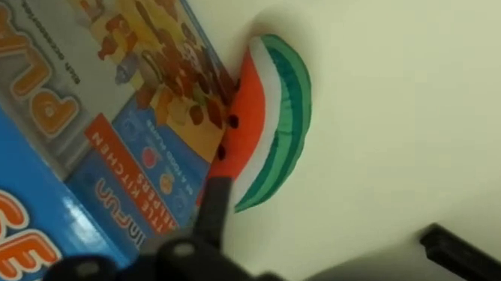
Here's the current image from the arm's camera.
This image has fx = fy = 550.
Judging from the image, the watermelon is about 10.7 centimeters long.
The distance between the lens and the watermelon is 31.1 centimeters.
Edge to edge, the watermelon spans 4.6 centimeters.
